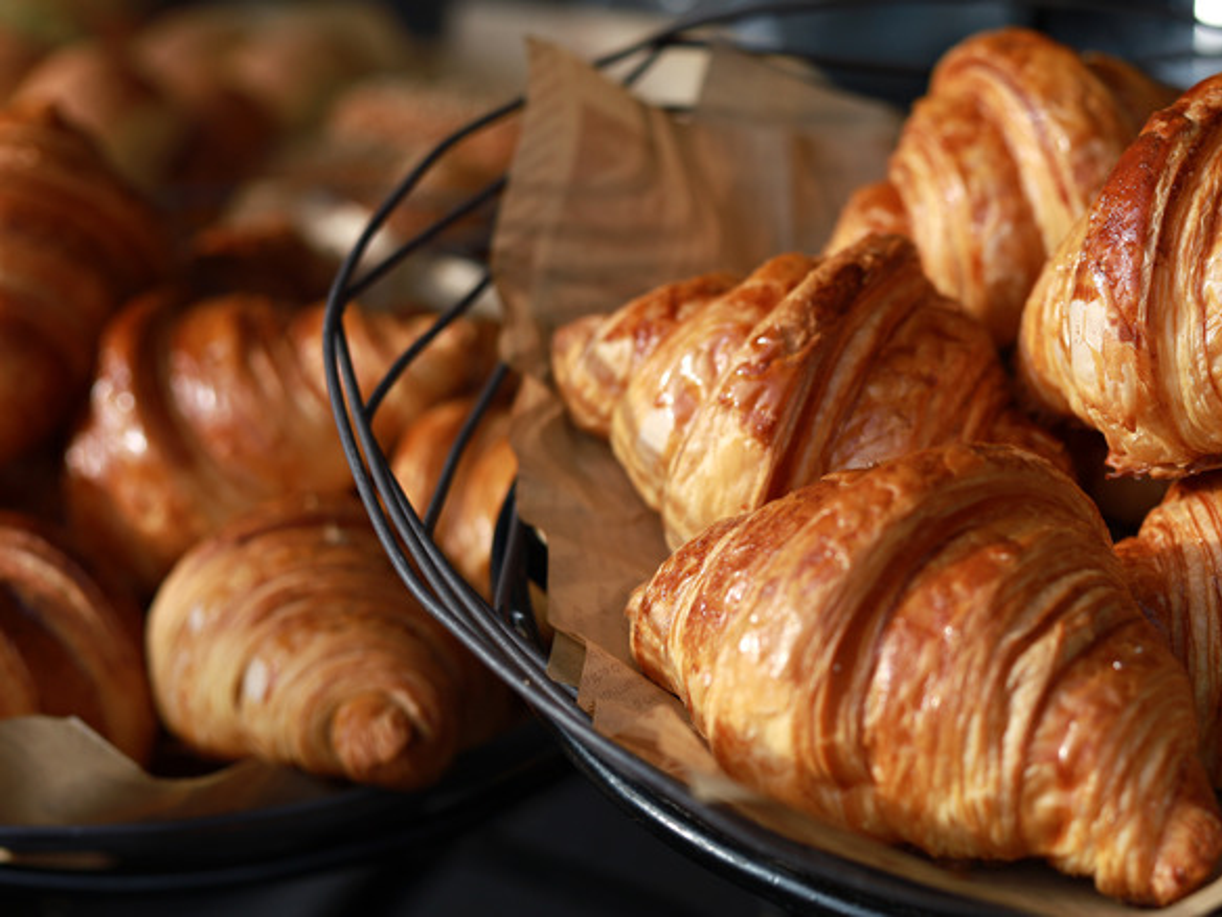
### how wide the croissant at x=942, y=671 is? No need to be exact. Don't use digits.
nine centimetres

